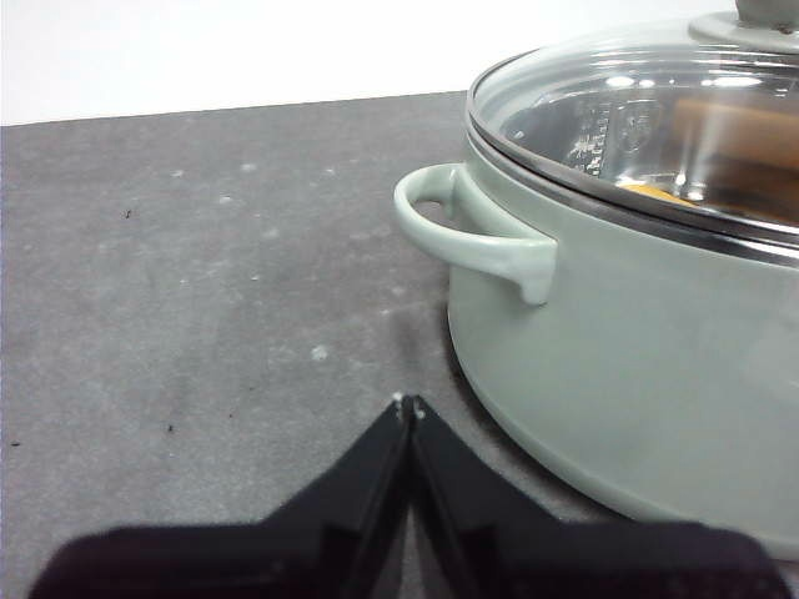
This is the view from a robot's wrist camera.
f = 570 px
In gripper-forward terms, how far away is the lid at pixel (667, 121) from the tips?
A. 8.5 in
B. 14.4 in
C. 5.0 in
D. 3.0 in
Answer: A.
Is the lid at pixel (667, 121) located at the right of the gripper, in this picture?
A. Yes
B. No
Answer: A.
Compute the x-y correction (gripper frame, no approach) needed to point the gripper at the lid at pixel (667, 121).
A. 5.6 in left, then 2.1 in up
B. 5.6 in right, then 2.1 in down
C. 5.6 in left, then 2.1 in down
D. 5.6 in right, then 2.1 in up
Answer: D.
